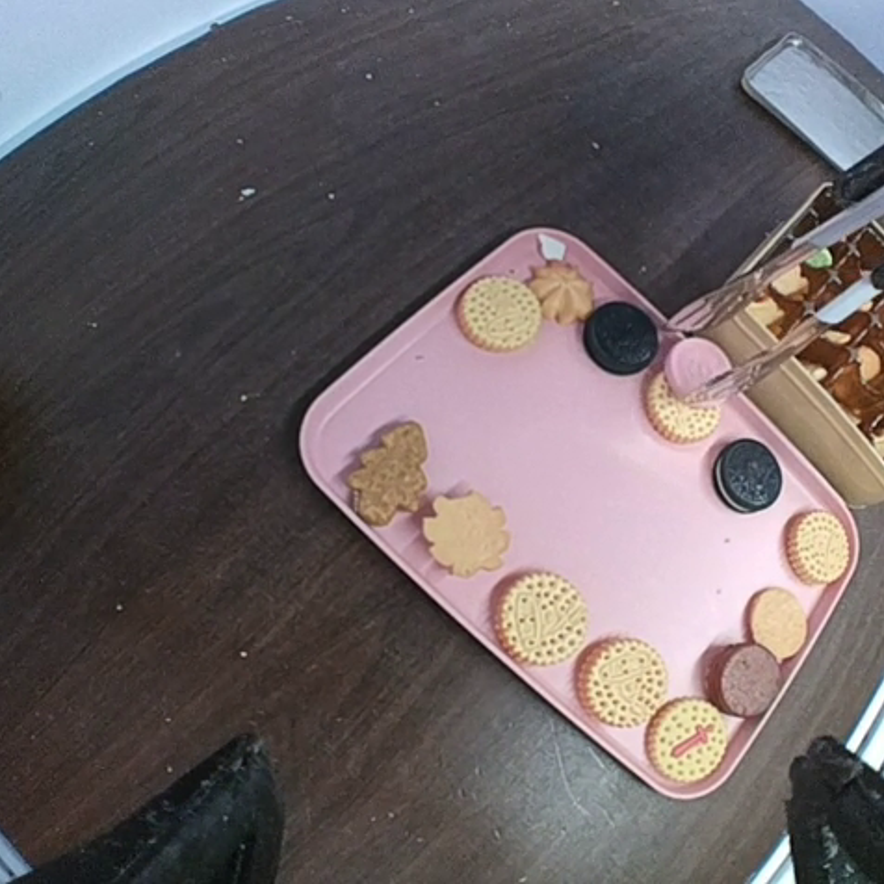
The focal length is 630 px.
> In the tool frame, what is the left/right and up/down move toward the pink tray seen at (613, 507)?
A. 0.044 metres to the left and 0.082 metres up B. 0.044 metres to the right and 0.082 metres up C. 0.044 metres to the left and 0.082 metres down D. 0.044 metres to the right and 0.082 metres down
D. 0.044 metres to the right and 0.082 metres down
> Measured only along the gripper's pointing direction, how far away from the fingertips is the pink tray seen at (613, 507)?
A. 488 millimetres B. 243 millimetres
B. 243 millimetres
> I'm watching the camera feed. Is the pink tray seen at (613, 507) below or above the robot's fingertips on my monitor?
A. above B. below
A. above
